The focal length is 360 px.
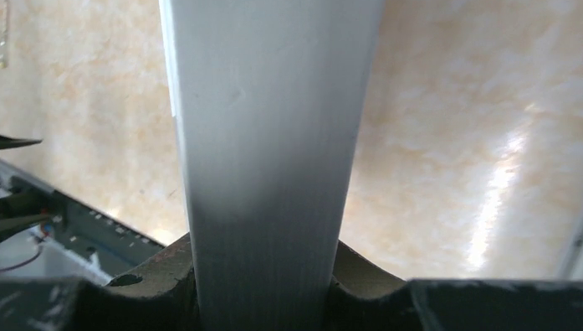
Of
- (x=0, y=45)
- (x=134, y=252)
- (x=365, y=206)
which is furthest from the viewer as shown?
(x=0, y=45)

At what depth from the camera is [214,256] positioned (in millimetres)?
68

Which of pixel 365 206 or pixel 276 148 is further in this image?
pixel 365 206

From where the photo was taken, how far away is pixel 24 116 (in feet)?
2.33

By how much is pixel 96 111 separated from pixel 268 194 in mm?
643

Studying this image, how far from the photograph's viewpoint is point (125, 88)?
1.841ft

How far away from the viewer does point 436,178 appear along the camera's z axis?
384mm

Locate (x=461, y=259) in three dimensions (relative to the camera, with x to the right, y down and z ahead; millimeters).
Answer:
(178, 98, 391)

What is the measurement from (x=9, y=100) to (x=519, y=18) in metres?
0.89

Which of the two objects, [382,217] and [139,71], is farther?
[139,71]

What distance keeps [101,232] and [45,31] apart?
0.38 metres

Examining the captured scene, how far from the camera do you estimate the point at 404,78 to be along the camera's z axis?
1.235ft

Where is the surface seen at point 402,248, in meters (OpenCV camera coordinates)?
(0.125, 0.093, 0.416)

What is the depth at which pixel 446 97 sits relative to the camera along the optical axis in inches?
14.30

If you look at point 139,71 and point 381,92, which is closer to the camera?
point 381,92

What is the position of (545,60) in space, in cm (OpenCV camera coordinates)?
(22.1, -9.1, 32.2)

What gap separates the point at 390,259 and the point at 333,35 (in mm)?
408

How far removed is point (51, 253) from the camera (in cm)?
76.1

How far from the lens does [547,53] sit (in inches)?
12.63

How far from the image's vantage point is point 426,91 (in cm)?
37.0

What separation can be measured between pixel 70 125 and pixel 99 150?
86 millimetres

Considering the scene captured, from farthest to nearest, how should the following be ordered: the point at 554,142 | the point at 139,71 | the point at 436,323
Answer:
the point at 139,71, the point at 554,142, the point at 436,323

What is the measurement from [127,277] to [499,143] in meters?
0.36
